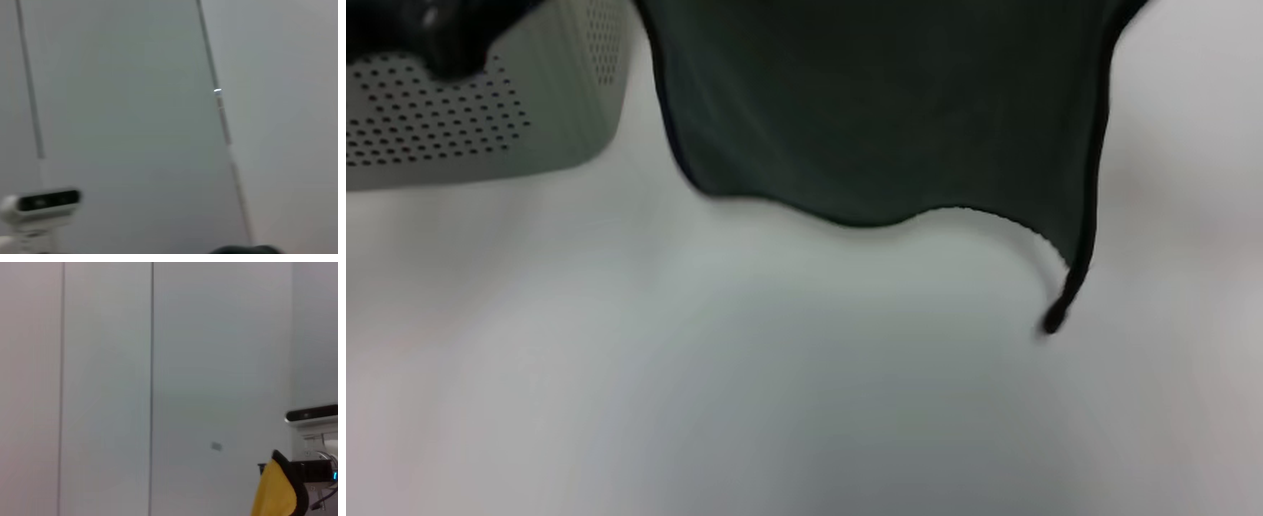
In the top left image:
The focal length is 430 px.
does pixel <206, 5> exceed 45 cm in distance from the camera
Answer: yes
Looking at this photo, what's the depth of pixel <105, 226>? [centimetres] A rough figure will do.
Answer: 82 cm
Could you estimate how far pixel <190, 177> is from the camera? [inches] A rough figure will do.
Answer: 35 in
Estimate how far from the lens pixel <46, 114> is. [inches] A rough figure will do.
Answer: 32 in
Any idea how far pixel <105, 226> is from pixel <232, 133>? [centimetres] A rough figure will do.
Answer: 32 cm
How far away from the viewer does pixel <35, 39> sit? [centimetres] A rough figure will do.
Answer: 81 cm
